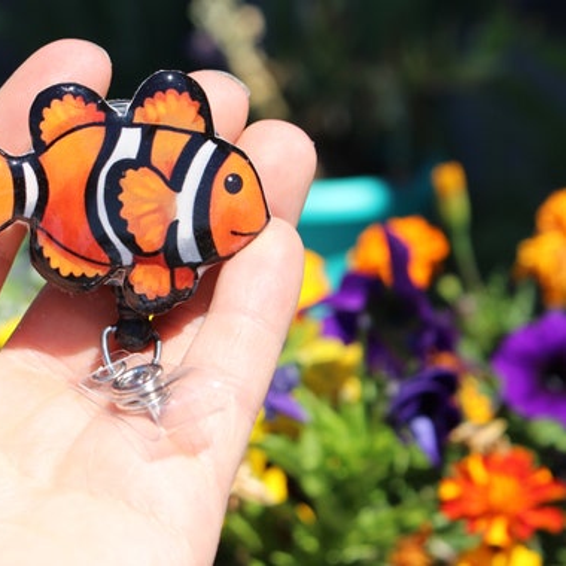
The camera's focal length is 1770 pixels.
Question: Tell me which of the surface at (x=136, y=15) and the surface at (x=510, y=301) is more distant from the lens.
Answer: the surface at (x=136, y=15)

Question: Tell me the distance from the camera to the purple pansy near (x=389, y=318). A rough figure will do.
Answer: 24 in

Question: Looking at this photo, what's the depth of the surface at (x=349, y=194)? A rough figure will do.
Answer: 36 in

